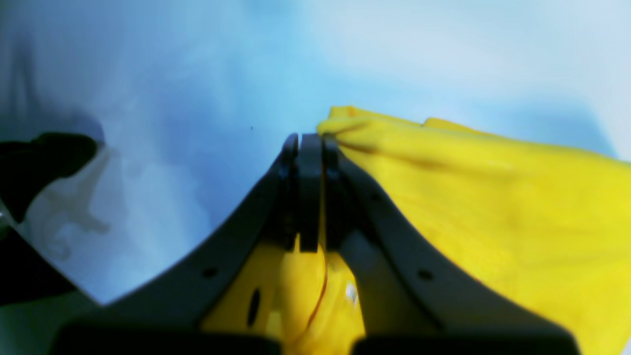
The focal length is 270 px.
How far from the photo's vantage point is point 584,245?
0.160 meters

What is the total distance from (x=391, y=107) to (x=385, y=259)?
0.163 meters

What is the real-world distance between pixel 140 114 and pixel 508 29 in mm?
318

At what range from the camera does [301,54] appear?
22.1cm

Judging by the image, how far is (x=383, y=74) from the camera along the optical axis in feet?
0.672

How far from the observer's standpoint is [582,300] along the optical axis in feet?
0.540

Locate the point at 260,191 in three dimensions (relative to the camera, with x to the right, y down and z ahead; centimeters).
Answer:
(-1.8, 0.4, 8.5)

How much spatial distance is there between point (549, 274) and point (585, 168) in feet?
0.221

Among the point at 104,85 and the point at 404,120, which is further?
the point at 104,85

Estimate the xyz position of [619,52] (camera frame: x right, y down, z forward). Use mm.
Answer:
(196, -81, 170)

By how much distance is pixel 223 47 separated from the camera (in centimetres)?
24.0

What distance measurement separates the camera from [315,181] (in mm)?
89

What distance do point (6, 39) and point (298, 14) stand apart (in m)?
0.377

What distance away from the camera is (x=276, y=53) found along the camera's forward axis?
227mm

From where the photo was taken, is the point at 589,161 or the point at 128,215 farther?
the point at 128,215

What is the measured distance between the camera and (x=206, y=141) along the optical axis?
0.803ft
